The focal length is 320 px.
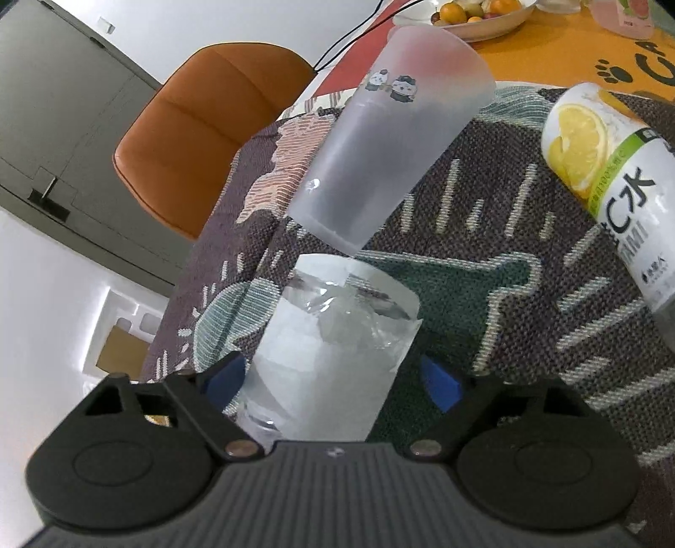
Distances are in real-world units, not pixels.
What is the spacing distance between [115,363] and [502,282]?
1.576 meters

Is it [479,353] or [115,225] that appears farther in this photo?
[115,225]

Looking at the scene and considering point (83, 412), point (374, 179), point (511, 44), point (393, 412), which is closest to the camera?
point (83, 412)

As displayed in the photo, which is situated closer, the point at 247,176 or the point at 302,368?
the point at 302,368

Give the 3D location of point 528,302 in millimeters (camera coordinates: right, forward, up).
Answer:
(97, 135, -10)

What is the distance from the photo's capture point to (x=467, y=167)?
18.5 cm

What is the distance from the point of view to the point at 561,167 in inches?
4.60

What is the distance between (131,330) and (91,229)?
0.509 m

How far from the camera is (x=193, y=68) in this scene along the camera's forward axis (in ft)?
1.656

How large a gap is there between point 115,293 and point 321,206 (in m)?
1.422

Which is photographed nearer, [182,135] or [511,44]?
[511,44]

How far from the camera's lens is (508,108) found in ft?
0.554

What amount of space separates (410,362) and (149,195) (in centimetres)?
48.8

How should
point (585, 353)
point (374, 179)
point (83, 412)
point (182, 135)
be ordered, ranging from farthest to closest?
point (182, 135) > point (374, 179) > point (585, 353) > point (83, 412)

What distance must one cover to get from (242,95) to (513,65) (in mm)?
538

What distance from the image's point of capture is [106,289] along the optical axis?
3.834 feet

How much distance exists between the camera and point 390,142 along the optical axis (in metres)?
0.164

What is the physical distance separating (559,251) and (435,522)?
150mm

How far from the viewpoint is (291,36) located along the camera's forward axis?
0.738 m

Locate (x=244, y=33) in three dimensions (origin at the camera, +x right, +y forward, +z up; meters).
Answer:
(-0.296, 0.759, 0.815)

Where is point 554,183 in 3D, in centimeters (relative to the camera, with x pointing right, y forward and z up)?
(13.0, 14.6, 5.8)

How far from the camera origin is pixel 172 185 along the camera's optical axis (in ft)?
1.552

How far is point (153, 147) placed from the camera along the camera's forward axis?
1.533ft
